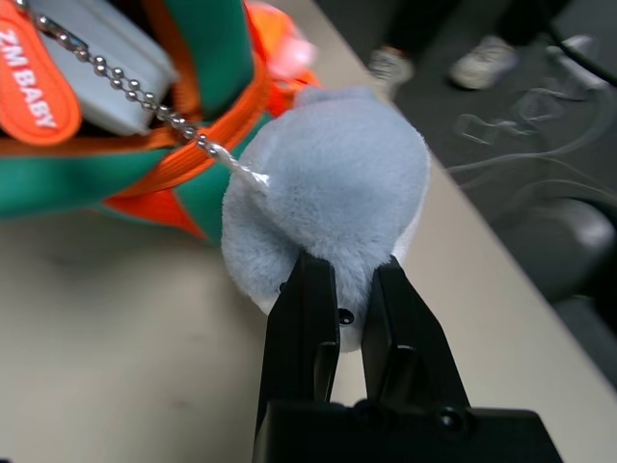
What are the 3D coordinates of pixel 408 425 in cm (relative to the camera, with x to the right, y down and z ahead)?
(1.6, 3.0, 6.0)

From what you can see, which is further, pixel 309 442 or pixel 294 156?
pixel 294 156

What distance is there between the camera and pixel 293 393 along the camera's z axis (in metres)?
0.074

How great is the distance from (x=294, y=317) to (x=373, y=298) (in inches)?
1.01

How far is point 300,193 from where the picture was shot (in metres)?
0.112

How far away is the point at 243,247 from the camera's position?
0.128 metres

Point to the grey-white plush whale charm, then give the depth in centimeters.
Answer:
(328, 184), 11.1 centimeters

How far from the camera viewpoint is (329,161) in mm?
110

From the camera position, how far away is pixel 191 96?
5.90 inches

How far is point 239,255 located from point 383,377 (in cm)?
6.2

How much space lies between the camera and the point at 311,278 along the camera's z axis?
10.3cm

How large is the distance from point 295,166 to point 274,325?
1.87 inches

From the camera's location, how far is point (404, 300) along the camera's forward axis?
98mm

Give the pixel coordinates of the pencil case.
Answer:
(207, 58)

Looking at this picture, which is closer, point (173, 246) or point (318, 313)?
point (318, 313)

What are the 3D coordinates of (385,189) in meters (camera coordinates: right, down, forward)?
(0.022, -0.013, 0.111)

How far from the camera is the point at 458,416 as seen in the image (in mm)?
63

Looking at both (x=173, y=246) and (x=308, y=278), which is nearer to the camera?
(x=308, y=278)

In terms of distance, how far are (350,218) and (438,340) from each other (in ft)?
0.137
